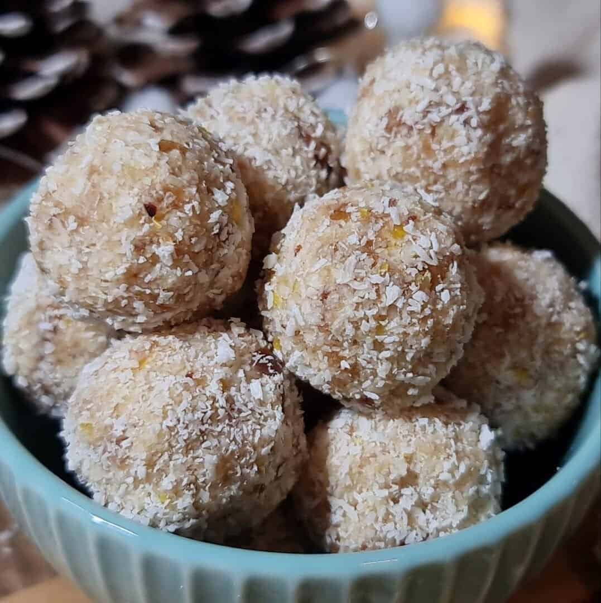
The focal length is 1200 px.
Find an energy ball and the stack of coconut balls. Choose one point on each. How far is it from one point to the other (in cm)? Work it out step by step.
Energy ball: pixel (187, 429), depth ≈ 16.3 cm
Stack of coconut balls: pixel (316, 309), depth ≈ 16.6 cm
Gap across the image ≈ 2.4 cm
Depth gap = 16.6 − 16.3 = 0.3 cm
Straight-line distance = √(gap across the image² + depth gap²) = √(2.4² + 0.3²) = 2.4 cm
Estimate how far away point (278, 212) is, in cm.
18.4
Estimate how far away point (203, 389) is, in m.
0.166
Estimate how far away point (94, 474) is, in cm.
16.6
